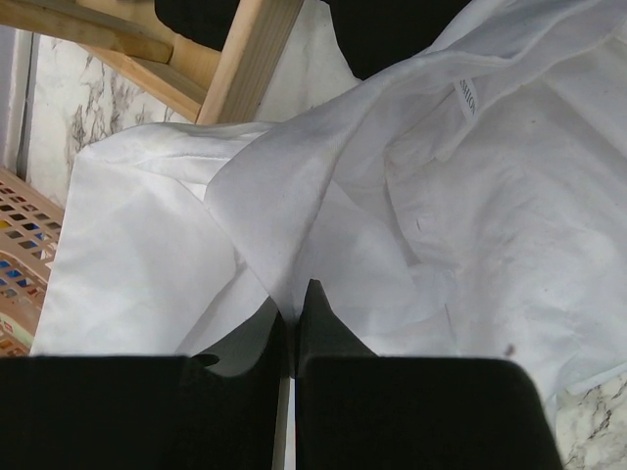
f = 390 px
**Question:** Range to the point at (381,86) in m? Tell me briefly.
**Answer:** Depth: 0.123 meters.

**Question:** Estimate the distance between the camera and the point at (157,181). Answer in m. Tell me briefly.
**Answer:** About 0.218 meters from the camera.

**Question:** The point at (153,60) is it farther from camera than the point at (283,231)?
**Answer:** yes

**Question:** How much more depth does the point at (316,87) have than the point at (299,243) in m? Tell me briefly.
**Answer:** Around 0.195 meters, I think.

**Question:** Guess how far the point at (519,31) is from the lens. Answer in m. Tell me briefly.
**Answer:** 0.160 meters, roughly.

**Question:** The point at (153,60) to the point at (283,231), how far in m? Tell me briefly.
**Answer:** Roughly 0.295 meters in a straight line.

**Question:** How far would I have to move to get from the point at (381,86) to the point at (519,31) in a straight line in m? Tell me briefly.
**Answer:** Around 0.084 meters.

